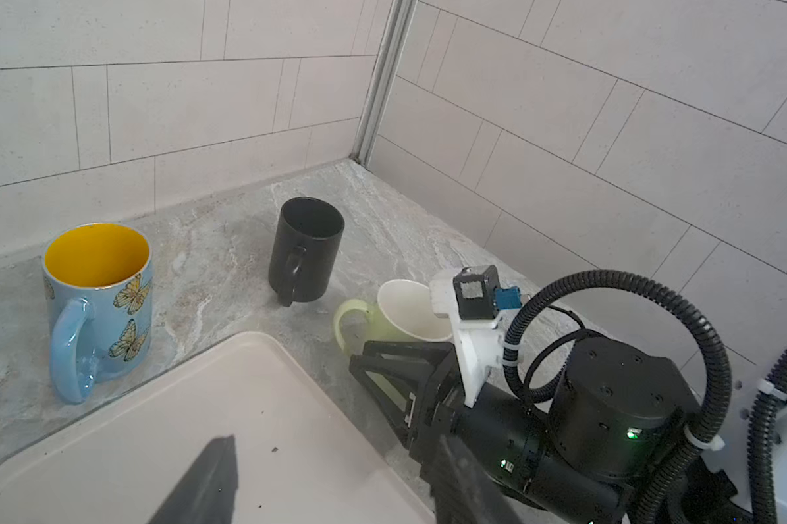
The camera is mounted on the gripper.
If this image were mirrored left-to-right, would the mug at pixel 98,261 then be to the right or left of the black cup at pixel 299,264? Right.
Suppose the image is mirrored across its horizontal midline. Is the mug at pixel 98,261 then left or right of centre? Left.
